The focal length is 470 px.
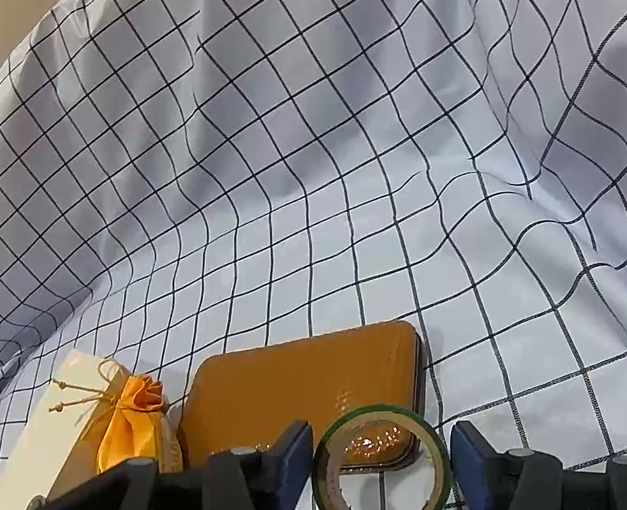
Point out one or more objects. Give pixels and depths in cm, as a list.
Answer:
- case [302,393]: 24.7 cm
- green tape roll [382,486]: 19.9 cm

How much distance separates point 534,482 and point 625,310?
0.13 m

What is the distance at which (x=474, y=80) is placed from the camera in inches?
12.60

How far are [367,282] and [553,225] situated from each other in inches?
5.12

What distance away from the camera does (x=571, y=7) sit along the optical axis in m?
0.18

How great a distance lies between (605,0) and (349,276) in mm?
233

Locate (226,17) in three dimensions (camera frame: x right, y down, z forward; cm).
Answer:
(-7.5, -19.0, 34.4)

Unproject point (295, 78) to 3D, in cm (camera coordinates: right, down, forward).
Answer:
(-1.8, -14.3, 36.7)

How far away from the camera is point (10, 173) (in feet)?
1.36

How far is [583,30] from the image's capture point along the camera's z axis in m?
0.17

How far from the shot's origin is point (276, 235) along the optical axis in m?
0.40

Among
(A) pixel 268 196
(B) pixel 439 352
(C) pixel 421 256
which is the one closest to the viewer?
(B) pixel 439 352

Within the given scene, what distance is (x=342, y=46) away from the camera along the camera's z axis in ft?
1.14

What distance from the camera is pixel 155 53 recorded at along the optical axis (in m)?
0.39

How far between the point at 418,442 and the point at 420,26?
0.944 feet

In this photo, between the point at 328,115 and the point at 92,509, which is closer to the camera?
the point at 92,509

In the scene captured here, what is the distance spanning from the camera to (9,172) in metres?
0.41

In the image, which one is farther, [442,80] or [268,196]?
[268,196]
